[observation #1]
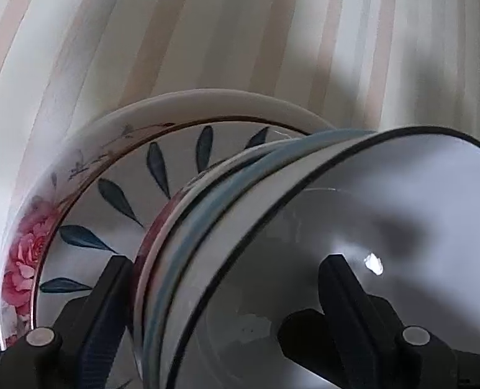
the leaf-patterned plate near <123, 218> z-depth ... 0.143 meters
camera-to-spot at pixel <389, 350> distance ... 0.077 meters
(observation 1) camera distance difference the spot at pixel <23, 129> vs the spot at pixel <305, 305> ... 0.023 meters
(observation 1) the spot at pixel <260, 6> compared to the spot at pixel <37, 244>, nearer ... The spot at pixel <37, 244>
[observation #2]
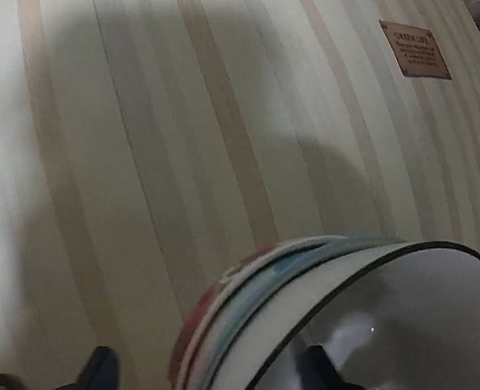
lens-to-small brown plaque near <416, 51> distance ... 0.261 meters
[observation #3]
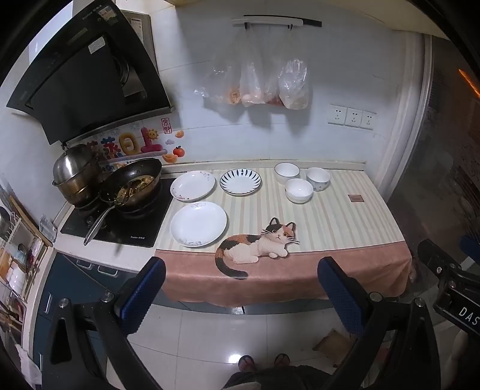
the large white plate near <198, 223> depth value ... 0.683 meters
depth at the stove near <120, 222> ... 0.702 meters
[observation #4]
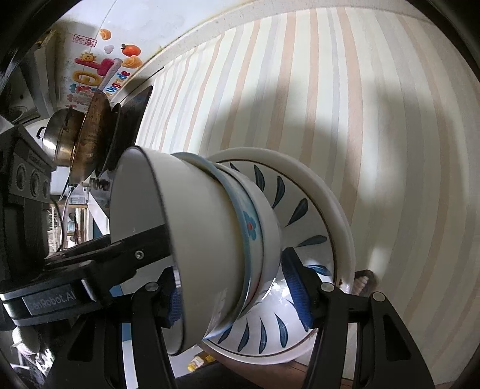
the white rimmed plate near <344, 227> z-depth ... 0.106 meters
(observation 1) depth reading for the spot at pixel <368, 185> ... 0.125 meters
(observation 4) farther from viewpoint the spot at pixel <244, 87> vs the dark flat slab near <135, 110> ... The dark flat slab near <135, 110>
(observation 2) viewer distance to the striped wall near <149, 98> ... 0.170 meters
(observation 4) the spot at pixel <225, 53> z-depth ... 0.235 meters
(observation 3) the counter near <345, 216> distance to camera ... 0.664 meters
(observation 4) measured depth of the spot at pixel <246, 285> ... 0.088 meters
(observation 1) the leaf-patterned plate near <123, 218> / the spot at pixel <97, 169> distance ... 0.022 meters
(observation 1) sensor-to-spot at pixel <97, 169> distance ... 0.136 meters
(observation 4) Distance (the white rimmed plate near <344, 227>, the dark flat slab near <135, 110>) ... 0.562 meters
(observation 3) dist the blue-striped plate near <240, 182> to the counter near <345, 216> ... 0.490 meters
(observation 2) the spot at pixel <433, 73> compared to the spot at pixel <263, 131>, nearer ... The spot at pixel <263, 131>
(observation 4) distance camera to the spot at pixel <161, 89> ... 0.352 meters
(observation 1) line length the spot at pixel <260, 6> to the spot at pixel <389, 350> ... 0.197 meters
